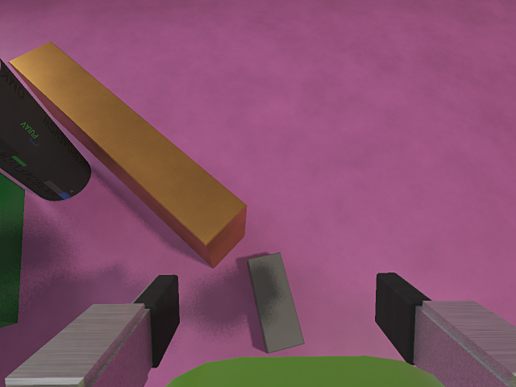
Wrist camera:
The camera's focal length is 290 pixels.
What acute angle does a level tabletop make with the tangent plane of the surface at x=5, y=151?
About 90°
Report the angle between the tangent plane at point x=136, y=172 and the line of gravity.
About 90°
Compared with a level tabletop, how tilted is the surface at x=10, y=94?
About 90°
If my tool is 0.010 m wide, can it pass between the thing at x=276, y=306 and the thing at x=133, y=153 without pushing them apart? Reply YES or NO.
YES
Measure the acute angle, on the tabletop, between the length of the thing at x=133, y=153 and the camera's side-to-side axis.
About 41°
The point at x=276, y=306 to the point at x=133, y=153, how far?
About 0.164 m
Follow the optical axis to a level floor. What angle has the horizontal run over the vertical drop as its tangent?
About 27°
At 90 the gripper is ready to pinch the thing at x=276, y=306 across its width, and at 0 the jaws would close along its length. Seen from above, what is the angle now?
About 78°
